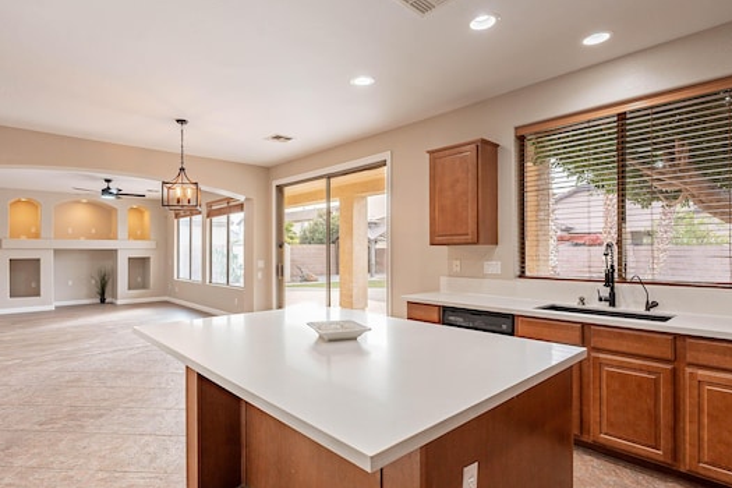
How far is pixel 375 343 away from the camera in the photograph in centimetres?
180

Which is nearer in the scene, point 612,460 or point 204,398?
point 204,398

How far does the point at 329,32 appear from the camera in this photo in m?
2.55

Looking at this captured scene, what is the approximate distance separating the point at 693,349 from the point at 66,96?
15.8ft

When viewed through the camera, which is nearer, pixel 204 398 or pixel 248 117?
pixel 204 398

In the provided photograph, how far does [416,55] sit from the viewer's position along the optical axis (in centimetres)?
289

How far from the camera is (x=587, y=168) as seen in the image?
3.24 meters

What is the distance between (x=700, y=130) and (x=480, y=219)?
146cm

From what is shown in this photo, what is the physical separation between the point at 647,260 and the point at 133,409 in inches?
159

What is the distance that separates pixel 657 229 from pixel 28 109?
5315 millimetres

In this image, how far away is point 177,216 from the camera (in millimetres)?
9035

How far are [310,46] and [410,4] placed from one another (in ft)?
2.48

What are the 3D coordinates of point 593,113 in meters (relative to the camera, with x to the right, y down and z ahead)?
(1.67, -0.96, 3.17)

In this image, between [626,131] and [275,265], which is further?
[275,265]

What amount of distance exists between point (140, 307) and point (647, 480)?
9268mm

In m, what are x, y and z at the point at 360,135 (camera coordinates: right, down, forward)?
(-0.08, -1.28, 4.86)

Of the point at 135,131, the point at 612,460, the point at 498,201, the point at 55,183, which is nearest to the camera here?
the point at 612,460

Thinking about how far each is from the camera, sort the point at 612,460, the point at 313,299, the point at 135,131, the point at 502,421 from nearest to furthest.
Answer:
the point at 502,421 < the point at 612,460 < the point at 135,131 < the point at 313,299

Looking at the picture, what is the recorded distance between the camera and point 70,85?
315cm

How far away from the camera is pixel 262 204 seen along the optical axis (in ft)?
20.9

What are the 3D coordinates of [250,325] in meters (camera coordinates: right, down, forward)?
(-0.64, 0.45, 2.19)

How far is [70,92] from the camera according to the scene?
10.8 ft

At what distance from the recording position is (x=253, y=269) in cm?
627
